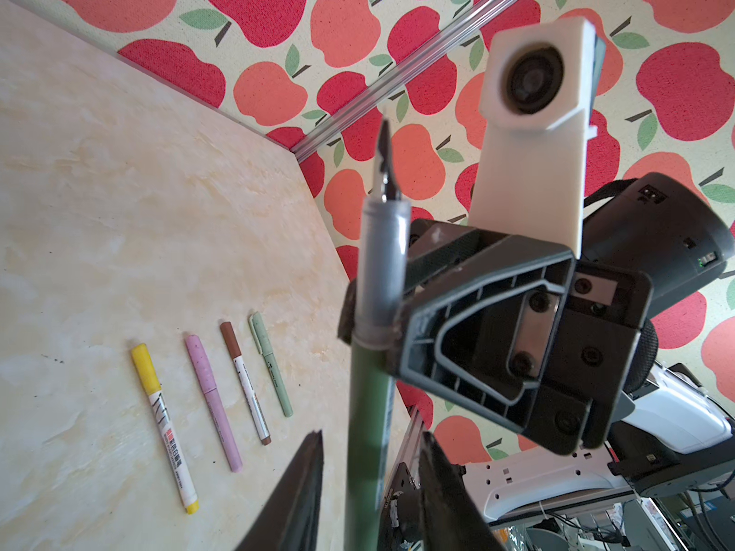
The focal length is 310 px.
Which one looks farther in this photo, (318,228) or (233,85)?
(318,228)

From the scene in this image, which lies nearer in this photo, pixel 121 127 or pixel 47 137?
pixel 47 137

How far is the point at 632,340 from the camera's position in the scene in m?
0.111

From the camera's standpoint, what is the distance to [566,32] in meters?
0.104

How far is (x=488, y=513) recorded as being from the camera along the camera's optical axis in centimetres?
44.5

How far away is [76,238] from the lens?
28.1 centimetres

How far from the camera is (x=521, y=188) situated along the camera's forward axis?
0.128 metres

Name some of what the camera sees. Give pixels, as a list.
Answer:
- dark green pen [367, 430]

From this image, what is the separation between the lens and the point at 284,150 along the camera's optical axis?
30.35 inches

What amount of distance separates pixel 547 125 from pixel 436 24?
0.776m

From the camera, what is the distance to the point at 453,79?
0.745 metres

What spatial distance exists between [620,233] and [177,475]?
0.364 metres

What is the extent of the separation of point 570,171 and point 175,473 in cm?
34.6

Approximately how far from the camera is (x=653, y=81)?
0.619 metres

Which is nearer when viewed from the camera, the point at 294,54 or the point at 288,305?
the point at 288,305

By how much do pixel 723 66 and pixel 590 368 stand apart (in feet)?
2.846

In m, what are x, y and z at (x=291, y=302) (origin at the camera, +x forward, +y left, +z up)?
(0.531, 0.130, -0.042)

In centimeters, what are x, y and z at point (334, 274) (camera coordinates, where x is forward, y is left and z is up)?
(72.3, 7.7, 0.2)
